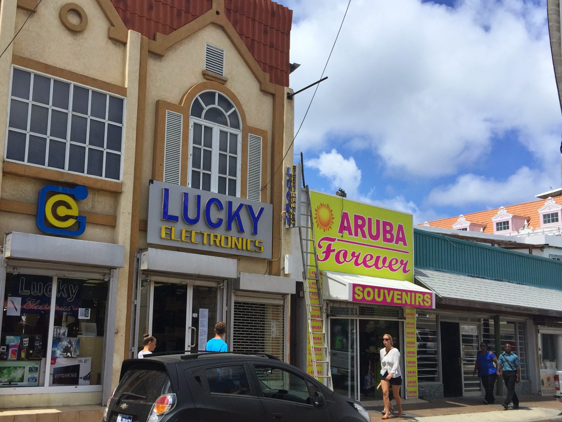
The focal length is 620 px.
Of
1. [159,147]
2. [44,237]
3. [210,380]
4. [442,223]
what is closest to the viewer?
[210,380]

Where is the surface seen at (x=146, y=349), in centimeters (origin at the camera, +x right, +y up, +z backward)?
(-234, -241, -1056)

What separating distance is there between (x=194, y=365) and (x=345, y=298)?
27.3 ft

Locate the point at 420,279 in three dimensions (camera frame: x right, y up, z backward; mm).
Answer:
(4073, -2012, -18187)

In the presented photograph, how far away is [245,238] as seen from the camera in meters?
14.6

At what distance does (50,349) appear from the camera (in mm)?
11467

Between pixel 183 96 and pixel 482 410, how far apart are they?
37.2 feet

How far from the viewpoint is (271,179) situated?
1562 centimetres

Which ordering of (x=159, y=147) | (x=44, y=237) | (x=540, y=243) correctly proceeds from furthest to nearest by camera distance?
(x=540, y=243) > (x=159, y=147) > (x=44, y=237)

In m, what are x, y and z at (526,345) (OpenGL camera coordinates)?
(8.99, -4.92, -22.91)

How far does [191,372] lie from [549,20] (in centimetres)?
490

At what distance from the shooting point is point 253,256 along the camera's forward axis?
1477cm

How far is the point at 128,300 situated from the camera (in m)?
12.5

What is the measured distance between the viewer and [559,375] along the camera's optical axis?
14.5 meters

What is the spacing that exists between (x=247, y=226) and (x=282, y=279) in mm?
1527

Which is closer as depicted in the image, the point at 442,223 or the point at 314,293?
the point at 314,293

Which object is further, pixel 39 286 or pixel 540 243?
pixel 540 243

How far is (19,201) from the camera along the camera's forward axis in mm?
11387

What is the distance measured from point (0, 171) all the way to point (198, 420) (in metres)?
6.90

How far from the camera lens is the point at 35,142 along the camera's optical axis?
464 inches

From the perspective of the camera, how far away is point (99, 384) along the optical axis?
39.6ft

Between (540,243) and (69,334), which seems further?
(540,243)

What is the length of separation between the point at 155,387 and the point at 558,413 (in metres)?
13.9
